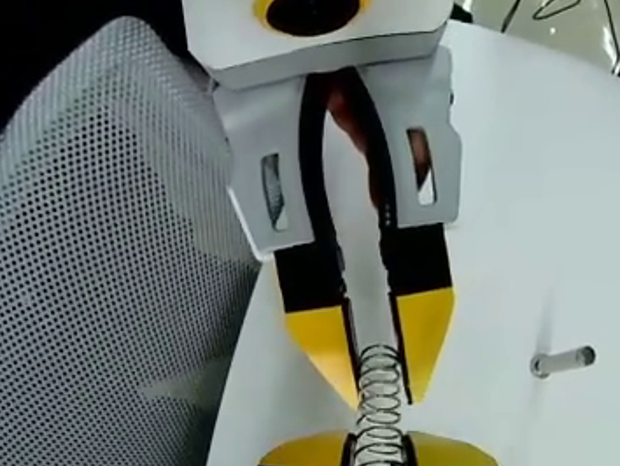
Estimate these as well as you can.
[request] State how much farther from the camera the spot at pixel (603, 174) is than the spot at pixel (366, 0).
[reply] Approx. 19.9 centimetres.
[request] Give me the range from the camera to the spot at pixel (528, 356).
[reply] Approx. 21.0 centimetres.
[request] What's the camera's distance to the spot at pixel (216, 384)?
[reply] Approx. 24.5 centimetres.
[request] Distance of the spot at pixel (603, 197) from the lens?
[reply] Approx. 26.4 centimetres.
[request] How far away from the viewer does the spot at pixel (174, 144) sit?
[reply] Approx. 20.2 centimetres.
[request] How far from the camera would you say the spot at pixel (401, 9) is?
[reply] Approx. 8.1 centimetres.
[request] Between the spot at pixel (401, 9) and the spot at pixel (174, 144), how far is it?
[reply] Approx. 15.7 centimetres.
